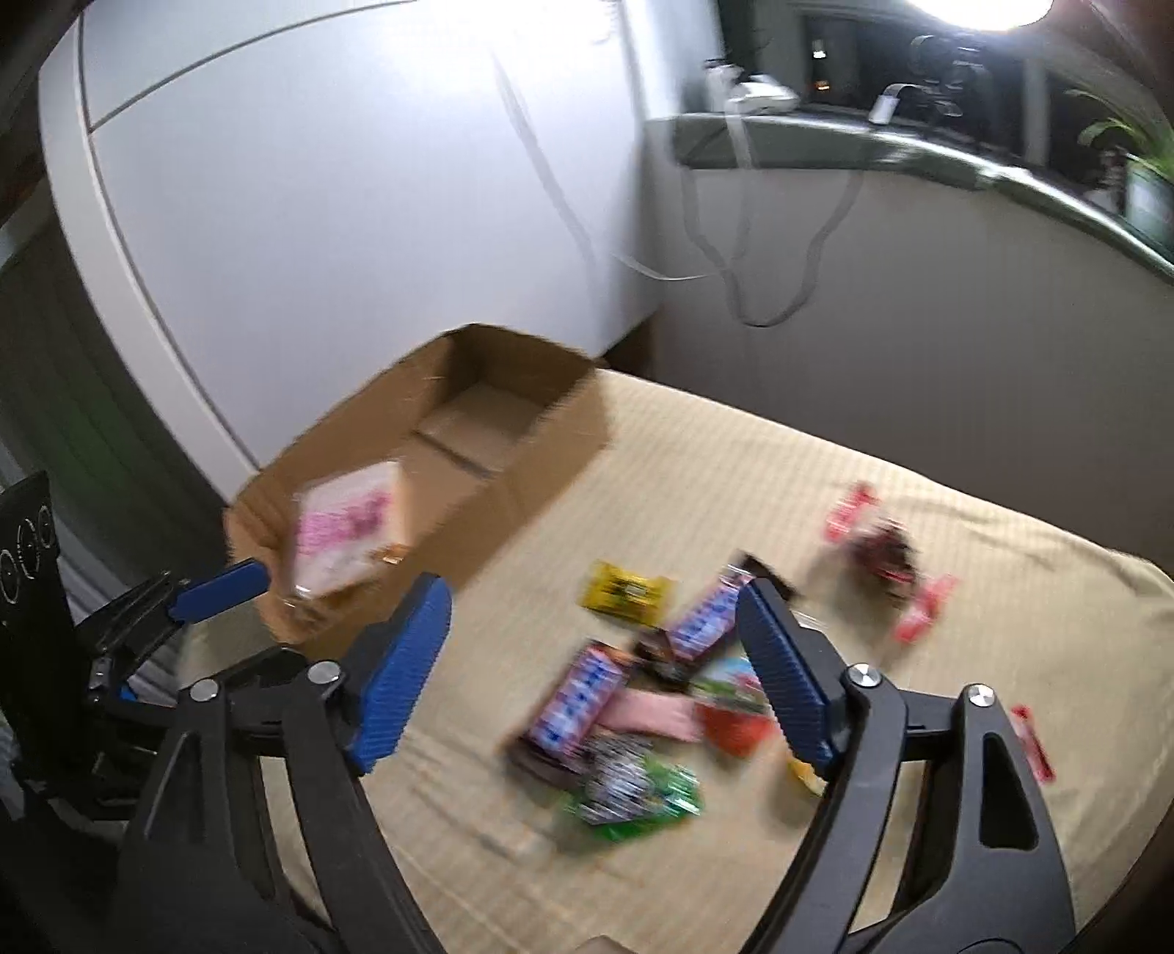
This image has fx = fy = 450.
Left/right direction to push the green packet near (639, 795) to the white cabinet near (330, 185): left.
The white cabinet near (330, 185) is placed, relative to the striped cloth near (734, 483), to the left in this shot.
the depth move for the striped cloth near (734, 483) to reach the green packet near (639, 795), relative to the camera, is closer
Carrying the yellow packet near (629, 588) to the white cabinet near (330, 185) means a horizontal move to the left in the frame.
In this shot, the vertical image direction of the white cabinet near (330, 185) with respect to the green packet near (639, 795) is up.
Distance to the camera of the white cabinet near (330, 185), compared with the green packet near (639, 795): farther.
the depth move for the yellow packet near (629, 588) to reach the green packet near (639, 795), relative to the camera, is closer
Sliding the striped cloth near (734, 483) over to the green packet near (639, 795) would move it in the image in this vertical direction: down.
